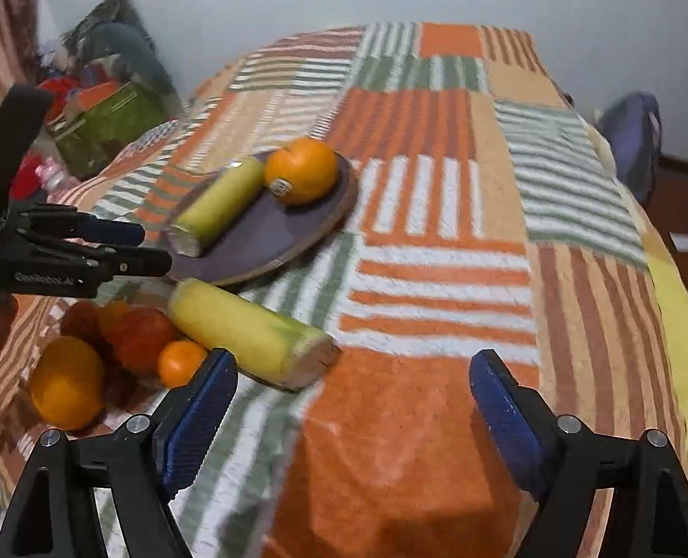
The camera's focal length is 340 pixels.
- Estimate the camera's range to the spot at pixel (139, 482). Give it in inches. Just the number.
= 2.0
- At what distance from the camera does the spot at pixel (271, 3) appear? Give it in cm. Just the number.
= 100.8
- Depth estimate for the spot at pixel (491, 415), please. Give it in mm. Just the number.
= 86
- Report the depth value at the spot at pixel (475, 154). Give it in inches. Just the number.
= 11.6
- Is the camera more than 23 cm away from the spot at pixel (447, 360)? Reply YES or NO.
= NO
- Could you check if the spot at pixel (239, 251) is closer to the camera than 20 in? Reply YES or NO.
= YES
